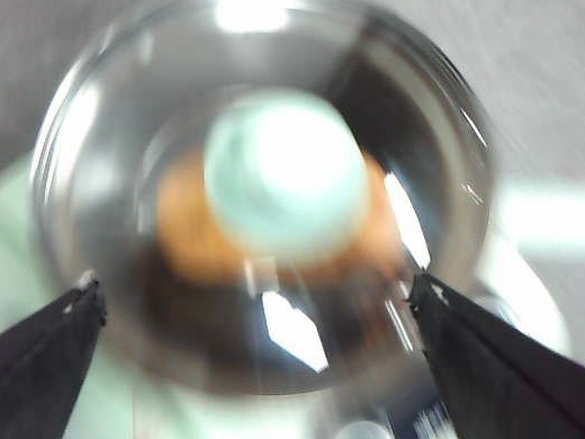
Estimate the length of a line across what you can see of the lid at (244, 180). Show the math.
True span ≈ 15.1 cm
Edge pixels: (52, 102), (472, 273)
Span in pixels = √((472 − 52)² + (273 − 102)²) = 453 px
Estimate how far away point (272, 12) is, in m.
0.19
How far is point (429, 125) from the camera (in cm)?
18.8
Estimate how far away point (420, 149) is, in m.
0.19
